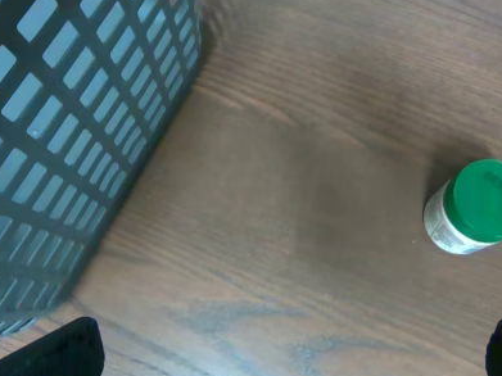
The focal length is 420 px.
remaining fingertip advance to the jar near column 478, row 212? The fingertips would come level with the jar near column 478, row 212 after a forward move of 8.7 inches.
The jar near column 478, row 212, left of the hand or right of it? In this image, the jar near column 478, row 212 sits on the gripper's right.
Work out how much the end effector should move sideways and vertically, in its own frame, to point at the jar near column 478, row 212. The sideways and vertical offset from the gripper's axis to the jar near column 478, row 212 is 5.8 inches to the right and 3.4 inches down.
